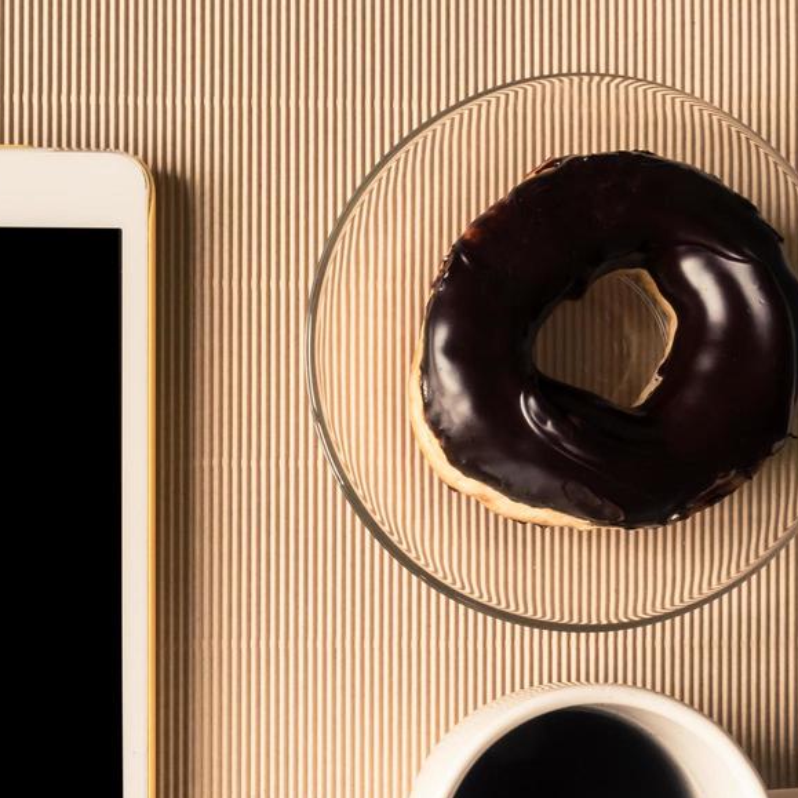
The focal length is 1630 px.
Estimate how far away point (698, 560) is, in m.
0.397
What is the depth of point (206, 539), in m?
0.412
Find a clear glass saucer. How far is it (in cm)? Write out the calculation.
Position in the image: (576, 349)
Edge pixels: (438, 115), (689, 608)
Span in pixels = sqrt((689 - 438)**2 + (608 - 115)**2) = 553 px
Physical span ~ 13.5 cm
Distance from the camera = focal length * physical span / span in pixels = 1630 * 13.5 / 553 = 39.8 cm
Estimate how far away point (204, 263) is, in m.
0.413
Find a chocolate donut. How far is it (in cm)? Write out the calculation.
Position in the image: (580, 426)
Edge pixels: (430, 463), (779, 236)
Span in pixels = sqrt((779 - 430)**2 + (463 - 236)**2) = 416 px
Physical span ~ 9.5 cm
Distance from the camera = focal length * physical span / span in pixels = 1630 * 9.5 / 416 = 37.2 cm
